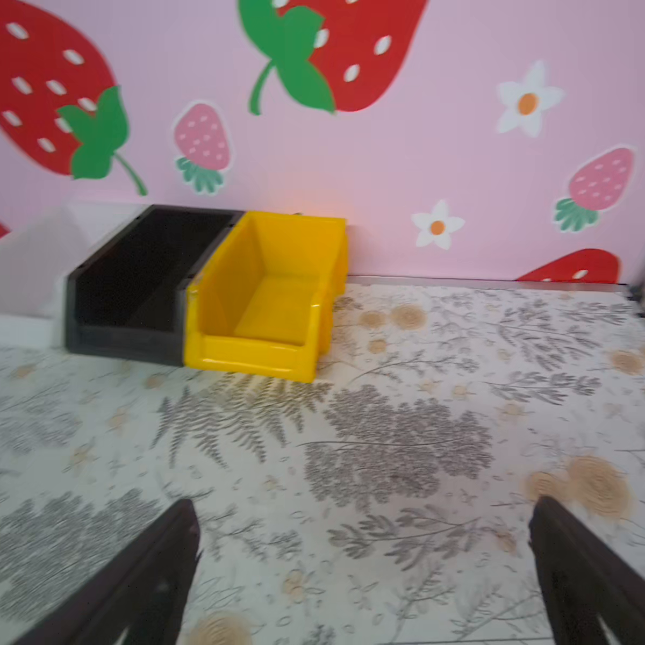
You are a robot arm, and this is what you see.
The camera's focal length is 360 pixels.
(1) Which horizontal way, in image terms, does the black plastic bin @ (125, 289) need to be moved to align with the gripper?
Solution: right
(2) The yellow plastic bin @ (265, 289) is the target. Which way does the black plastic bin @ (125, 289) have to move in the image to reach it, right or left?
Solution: right
